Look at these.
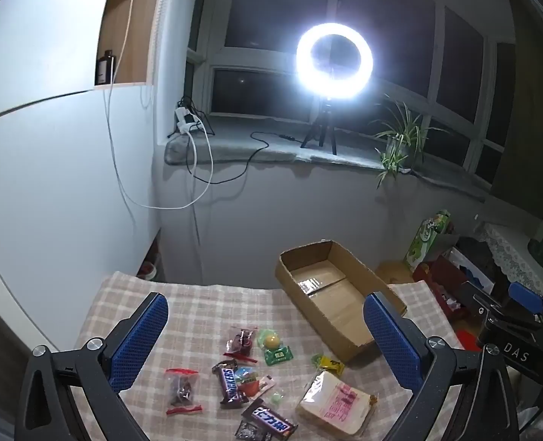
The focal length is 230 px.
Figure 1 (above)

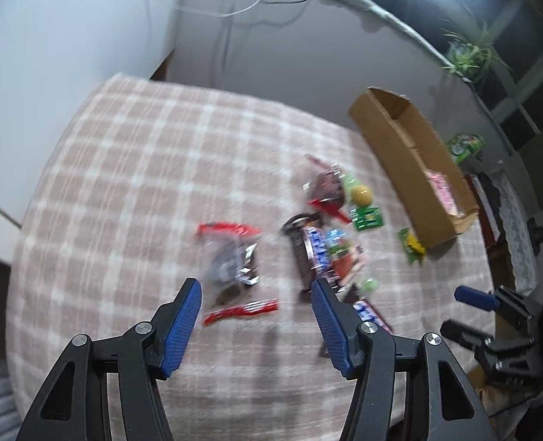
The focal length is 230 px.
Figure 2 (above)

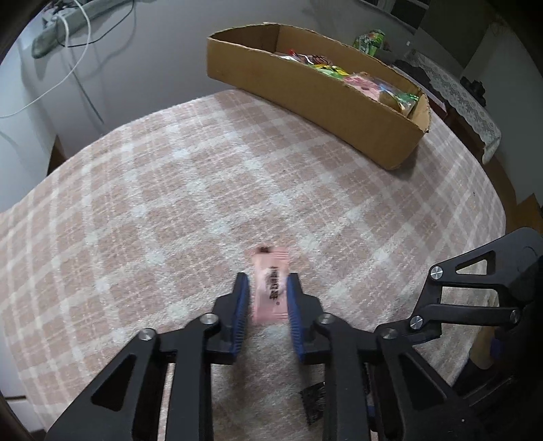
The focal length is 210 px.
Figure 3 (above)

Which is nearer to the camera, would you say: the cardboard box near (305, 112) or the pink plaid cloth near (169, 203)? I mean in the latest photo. The pink plaid cloth.
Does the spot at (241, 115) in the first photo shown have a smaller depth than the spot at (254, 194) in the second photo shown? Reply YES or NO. NO.
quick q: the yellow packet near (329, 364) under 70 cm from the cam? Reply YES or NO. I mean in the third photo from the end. YES.
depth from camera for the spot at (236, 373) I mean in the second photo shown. 15.0 cm.
